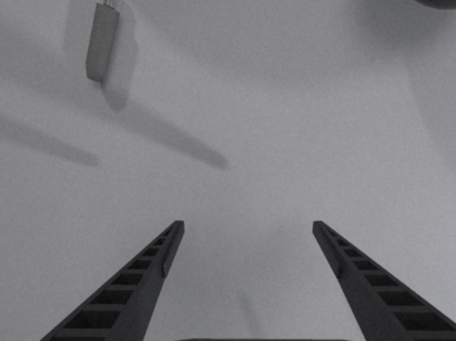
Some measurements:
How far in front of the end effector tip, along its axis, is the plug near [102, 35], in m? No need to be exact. 0.02
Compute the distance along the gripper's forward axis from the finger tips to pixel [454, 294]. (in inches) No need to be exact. 1
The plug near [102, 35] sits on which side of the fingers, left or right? left
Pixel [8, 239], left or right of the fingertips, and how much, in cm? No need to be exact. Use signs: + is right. -16
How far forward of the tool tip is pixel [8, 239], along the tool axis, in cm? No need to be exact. 3
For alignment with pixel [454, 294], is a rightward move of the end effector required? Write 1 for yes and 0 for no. 1
